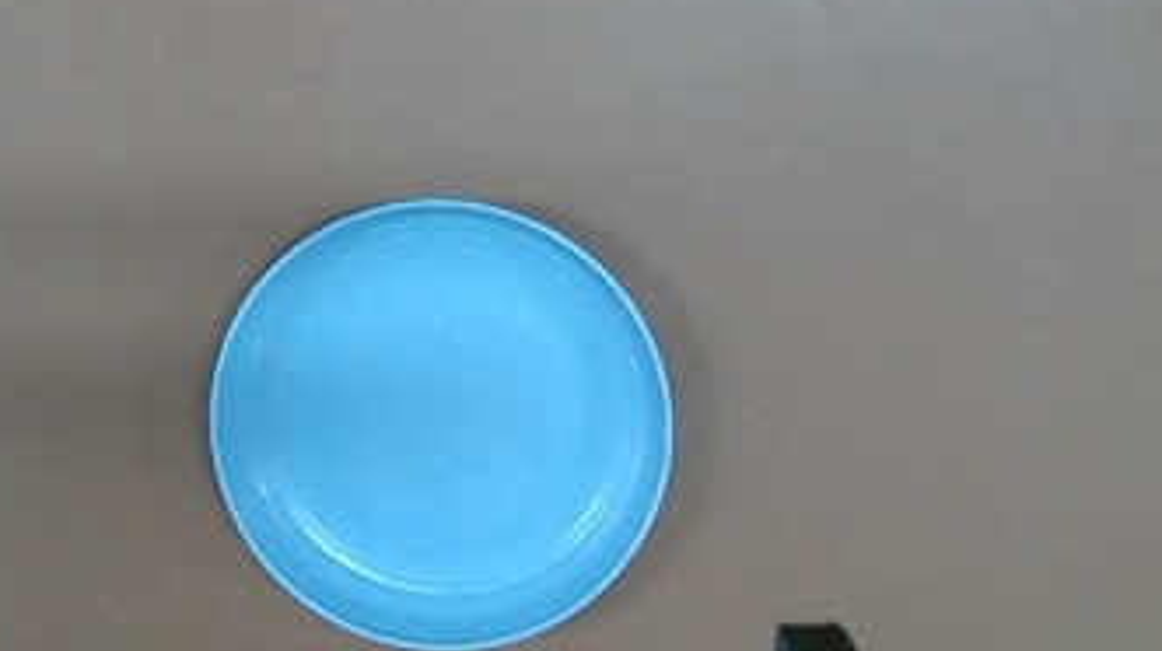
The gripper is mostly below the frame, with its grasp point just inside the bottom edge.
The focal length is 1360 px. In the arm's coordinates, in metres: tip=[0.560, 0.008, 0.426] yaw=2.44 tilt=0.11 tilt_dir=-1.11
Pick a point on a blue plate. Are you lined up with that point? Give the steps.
Blue plate: pixel (442, 400)
Going straight down, the gripper lands at: (533, 224)
Gap right in the image ≈ -0.041 m
Gap up in the image ≈ -0.080 m
Image right, in the arm's axes = (cos(yaw), sin(yaw)) = (cos(2.44), sin(2.44)) = (-0.764, 0.645)
Image up, in the arm's axes = (-sin(yaw), cos(yaw)) = (-0.645, -0.764)
Move = gap right * image right + gap up * image up = -0.041 * (-0.764, 0.645) + (-0.080) * (-0.645, -0.764) = (0.083, 0.035) m
Target = tip + move = (0.560, 0.008) + (0.083, 0.035) = (0.643, 0.043) m
Distance to move = sqrt(0.083^2 + 0.035^2) = 0.090 m
Lined up (within 0.02 m)? 0.090 >= 0.02, so no
